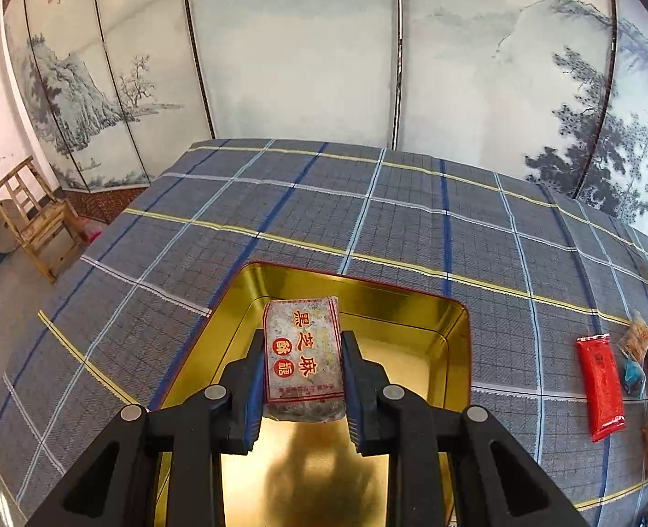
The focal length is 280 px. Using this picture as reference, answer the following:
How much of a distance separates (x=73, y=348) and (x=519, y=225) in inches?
22.61

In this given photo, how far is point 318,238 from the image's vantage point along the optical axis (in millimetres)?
310

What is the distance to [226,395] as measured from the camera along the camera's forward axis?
0.234 ft

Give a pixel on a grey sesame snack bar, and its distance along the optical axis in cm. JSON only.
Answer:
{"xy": [303, 359], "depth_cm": 10.5}

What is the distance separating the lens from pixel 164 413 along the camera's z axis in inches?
2.53

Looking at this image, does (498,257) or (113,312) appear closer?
(113,312)

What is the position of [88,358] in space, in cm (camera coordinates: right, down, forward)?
(-23.4, 9.5, 19.9)

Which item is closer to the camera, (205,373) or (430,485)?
(430,485)

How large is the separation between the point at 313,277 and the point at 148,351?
16.4 cm

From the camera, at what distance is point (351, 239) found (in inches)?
12.10

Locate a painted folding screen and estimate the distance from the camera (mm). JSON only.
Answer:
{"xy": [298, 45], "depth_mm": 483}

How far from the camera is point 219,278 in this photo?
0.271 m

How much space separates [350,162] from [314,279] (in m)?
0.283

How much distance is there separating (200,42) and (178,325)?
0.693 meters

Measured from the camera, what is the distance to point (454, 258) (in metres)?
0.285

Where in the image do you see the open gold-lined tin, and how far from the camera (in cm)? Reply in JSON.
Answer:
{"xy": [454, 322], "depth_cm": 19.5}

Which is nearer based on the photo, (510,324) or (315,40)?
(510,324)

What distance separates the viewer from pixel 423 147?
59.0 cm

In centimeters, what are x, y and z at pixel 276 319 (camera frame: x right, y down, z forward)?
(-1.9, 2.3, 11.3)

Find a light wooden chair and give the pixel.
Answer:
(35, 216)

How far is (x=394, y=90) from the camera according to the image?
1.682ft
